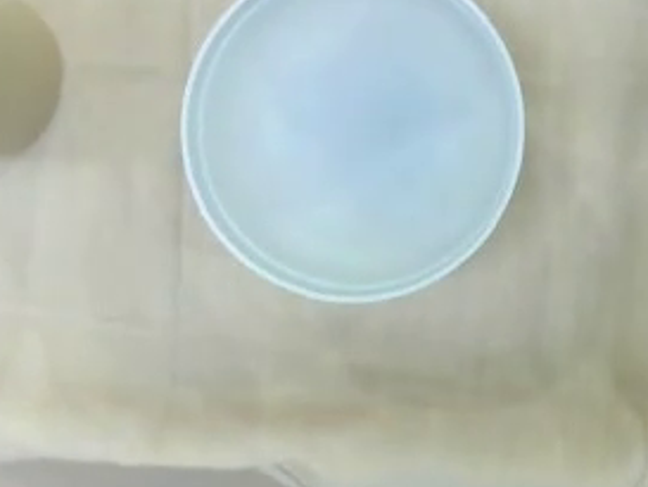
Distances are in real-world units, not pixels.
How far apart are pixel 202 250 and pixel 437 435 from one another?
0.119 metres

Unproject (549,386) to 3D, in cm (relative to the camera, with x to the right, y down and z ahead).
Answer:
(8.5, 5.4, 31.7)

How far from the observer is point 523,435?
0.315m

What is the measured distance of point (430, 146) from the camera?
1.033 feet

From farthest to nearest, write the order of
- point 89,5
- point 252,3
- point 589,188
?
point 89,5, point 589,188, point 252,3

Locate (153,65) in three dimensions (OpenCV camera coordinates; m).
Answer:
(-0.071, -0.073, 0.344)

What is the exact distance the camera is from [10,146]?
0.343 meters

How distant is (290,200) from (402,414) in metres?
0.093

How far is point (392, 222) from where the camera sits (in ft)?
1.033

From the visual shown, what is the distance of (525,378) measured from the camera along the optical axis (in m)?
0.320

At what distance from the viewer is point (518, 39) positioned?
311 millimetres

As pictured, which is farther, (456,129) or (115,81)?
(115,81)

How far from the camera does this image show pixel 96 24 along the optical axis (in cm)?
34.8

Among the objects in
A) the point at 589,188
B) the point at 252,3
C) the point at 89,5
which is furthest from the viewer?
the point at 89,5

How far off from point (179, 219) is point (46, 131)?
0.242 ft

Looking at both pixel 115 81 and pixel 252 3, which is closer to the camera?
pixel 252 3

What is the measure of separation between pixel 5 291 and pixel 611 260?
25.8cm

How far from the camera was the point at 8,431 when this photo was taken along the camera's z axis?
1.180 ft

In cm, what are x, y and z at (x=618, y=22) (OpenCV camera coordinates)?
(10.7, -8.5, 30.2)

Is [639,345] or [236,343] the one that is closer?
[639,345]

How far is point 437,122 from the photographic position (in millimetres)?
315

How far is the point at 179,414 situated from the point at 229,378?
26 mm

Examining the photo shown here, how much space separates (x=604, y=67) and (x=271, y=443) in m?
0.191
